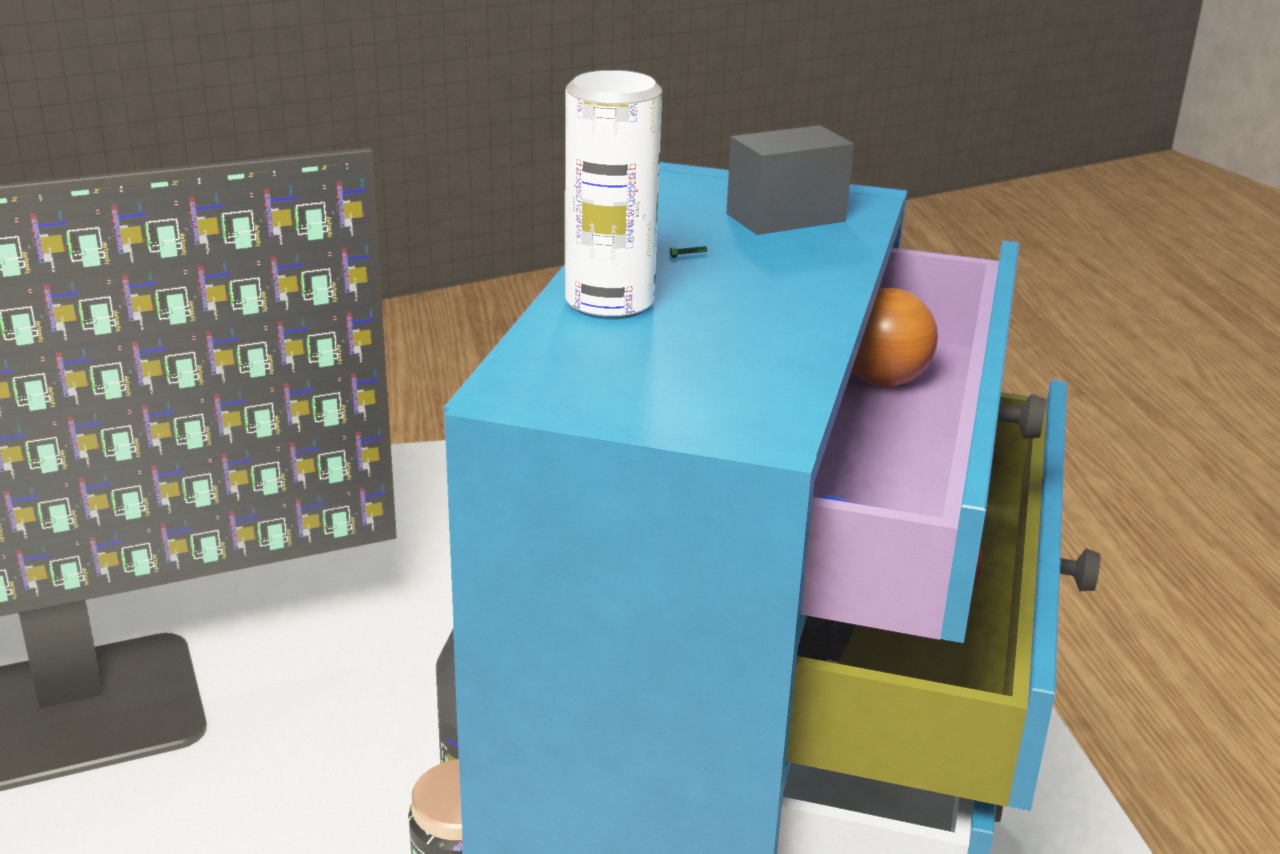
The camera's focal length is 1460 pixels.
<question>is the ball at <896, 339> closer than 70 in to the camera
Options: Yes | No</question>
<answer>Yes</answer>
<question>distance camera the bolt at <677, 252>
Options: 66.6 in | 36.8 in</question>
<answer>36.8 in</answer>
<question>So which is further, point <834, 814> or the block at <789, 179>?
Options: point <834, 814> | the block at <789, 179></question>
<answer>the block at <789, 179></answer>
<question>From the camera's point of view, which is nearer: the can at <612, 193> or point <1234, 692>?
Options: point <1234, 692> | the can at <612, 193></question>
<answer>the can at <612, 193></answer>
